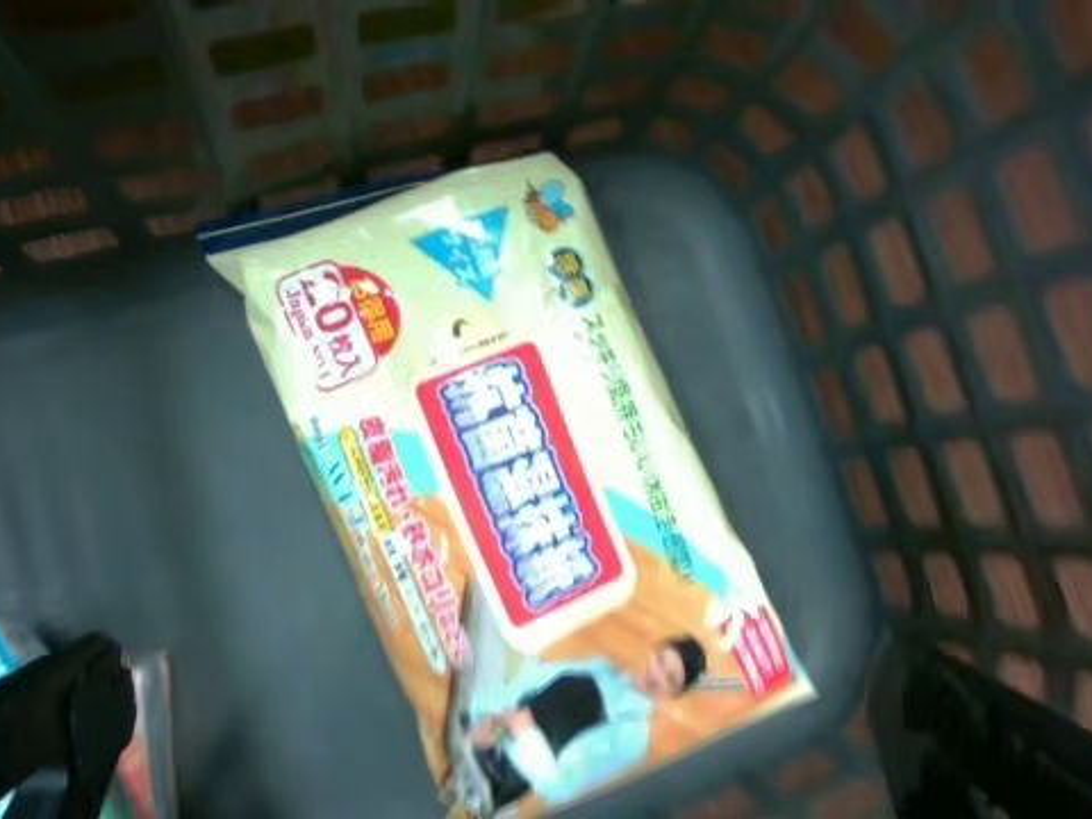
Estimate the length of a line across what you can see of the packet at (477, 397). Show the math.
Actual size ≈ 20.2 cm
Endpoints: (390, 197), (639, 770)
Apparent size = √((639 − 390)² + (770 − 197)²) = 625 px
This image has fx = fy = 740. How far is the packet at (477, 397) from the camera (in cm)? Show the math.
Distance = focal length × actual size ÷ apparent size = 740 × 20.2 ÷ 625 = 23.9 cm
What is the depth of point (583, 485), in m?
0.237
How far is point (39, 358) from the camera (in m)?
0.247
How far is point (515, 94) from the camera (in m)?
0.222
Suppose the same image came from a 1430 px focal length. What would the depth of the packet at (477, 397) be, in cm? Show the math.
Distance = focal length × actual size ÷ apparent size = 1430 × 20.2 ÷ 625 = 46.2 cm
